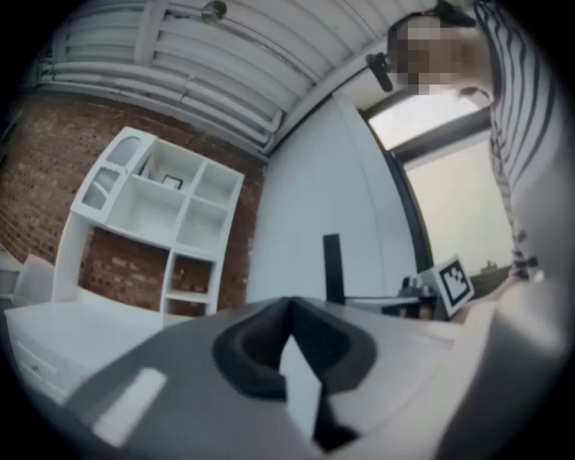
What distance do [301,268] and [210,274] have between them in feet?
2.25

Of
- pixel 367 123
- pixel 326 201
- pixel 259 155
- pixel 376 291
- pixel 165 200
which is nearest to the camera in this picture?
pixel 376 291

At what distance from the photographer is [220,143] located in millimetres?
1107

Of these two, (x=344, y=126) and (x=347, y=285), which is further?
(x=344, y=126)

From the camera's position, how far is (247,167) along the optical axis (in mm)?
1261

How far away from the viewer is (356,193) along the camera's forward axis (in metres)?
0.49

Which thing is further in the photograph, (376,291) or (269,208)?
(269,208)

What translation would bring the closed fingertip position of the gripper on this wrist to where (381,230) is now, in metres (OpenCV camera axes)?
(0.276, -0.055, 0.261)

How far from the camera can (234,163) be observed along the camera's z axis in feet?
3.85

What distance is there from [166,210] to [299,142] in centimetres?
111.5

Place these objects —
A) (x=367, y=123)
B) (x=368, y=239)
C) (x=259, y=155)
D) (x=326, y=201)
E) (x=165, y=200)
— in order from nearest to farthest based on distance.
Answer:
1. (x=368, y=239)
2. (x=326, y=201)
3. (x=165, y=200)
4. (x=367, y=123)
5. (x=259, y=155)

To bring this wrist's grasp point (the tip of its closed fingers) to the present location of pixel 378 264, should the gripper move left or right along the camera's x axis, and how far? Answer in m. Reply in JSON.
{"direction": "right", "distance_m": 0.262}

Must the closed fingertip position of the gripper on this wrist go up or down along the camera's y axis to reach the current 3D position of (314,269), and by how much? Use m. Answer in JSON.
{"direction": "down", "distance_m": 0.111}

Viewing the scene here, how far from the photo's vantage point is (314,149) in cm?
81.1

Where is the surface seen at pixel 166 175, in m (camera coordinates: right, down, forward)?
(-0.854, -0.388, 0.724)

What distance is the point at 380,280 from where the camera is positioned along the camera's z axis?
1.118 feet

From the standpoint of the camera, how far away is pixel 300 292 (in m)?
0.57

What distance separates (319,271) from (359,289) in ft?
0.59

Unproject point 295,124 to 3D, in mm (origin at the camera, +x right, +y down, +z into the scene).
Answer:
(66, -1090, 1182)

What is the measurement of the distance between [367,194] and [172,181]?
1162 millimetres

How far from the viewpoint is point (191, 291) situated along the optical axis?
0.77 metres

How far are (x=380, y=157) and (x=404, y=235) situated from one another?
0.31 meters

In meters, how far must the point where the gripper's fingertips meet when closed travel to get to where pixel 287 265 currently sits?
0.60

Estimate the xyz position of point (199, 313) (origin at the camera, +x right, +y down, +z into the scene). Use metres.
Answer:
(-0.604, 0.561, 0.747)

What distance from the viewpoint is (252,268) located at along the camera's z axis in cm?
100.2

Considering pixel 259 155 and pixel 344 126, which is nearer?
pixel 344 126

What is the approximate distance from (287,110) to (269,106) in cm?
19.2
